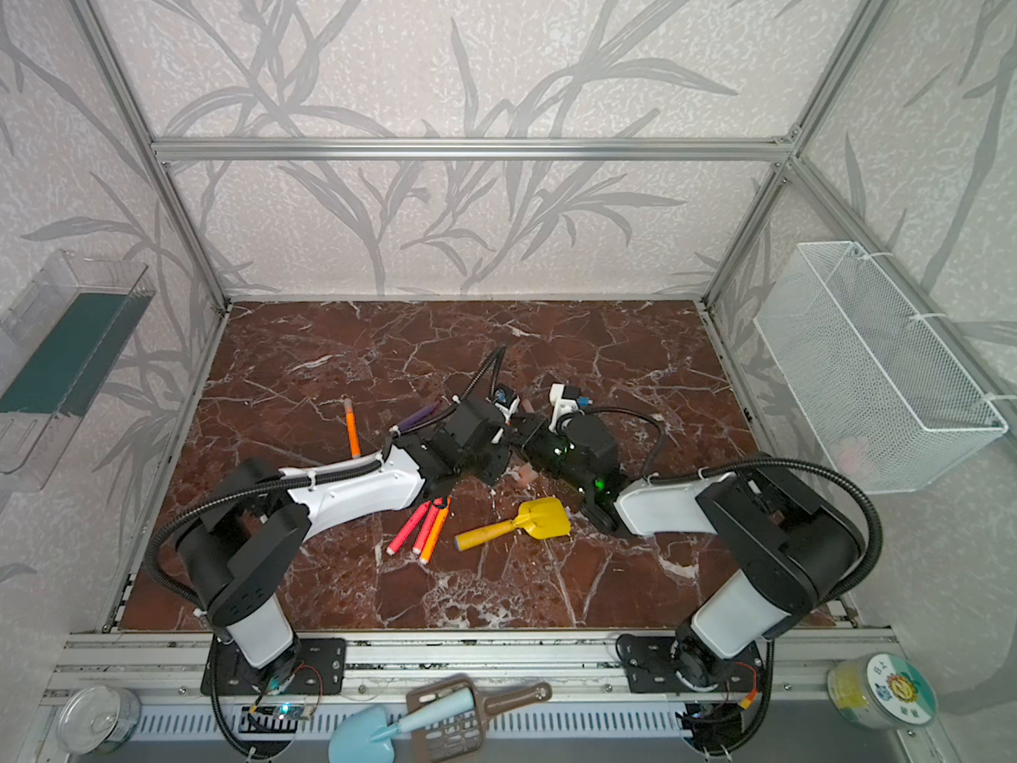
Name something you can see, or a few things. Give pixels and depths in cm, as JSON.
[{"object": "small circuit board", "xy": [292, 710], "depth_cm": 71.7}, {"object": "brown toy rake sieve", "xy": [424, 693], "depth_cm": 72.9}, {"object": "yellow toy shovel", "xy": [544, 518], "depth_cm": 89.0}]
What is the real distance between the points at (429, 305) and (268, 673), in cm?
79.7
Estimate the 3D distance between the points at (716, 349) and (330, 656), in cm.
99.1
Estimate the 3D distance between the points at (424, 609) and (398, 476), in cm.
34.6
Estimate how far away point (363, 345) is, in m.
1.155
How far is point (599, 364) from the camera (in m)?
1.115
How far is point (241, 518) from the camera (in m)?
0.514
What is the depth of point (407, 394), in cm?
106.8
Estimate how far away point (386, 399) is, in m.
1.059
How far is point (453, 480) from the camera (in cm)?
66.4
